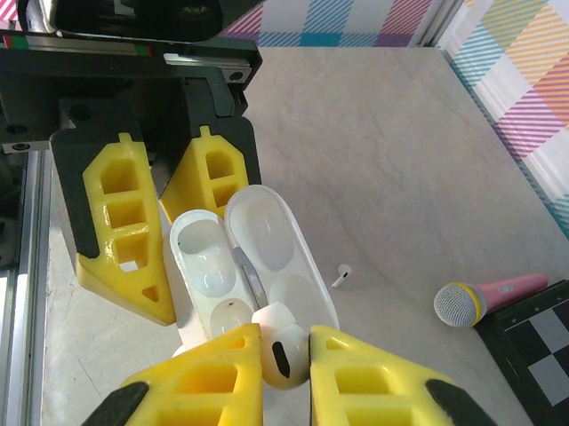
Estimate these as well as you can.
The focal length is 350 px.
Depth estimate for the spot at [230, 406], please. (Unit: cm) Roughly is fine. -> From the viewpoint of this photo, the spot at [230, 406] is 6 centimeters away.
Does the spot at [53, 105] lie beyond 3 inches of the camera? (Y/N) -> Y
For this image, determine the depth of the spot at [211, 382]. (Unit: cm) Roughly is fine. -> Relative to the camera, the spot at [211, 382] sits at a depth of 7 centimeters.
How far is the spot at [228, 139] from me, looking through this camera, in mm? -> Looking through the camera, the spot at [228, 139] is about 128 millimeters away.
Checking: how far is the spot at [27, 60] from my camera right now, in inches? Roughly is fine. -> The spot at [27, 60] lies at roughly 4 inches from the camera.
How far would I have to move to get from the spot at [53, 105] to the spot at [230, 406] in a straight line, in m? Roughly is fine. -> A straight line from the spot at [53, 105] to the spot at [230, 406] would be 0.11 meters long.
